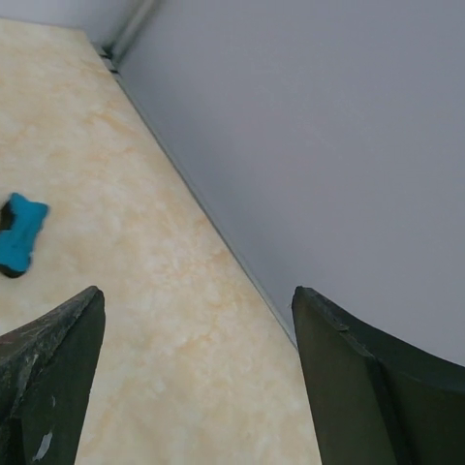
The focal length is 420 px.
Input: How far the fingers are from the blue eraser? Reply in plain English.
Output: The straight-line distance between the gripper tips and the blue eraser is 24.7 centimeters.
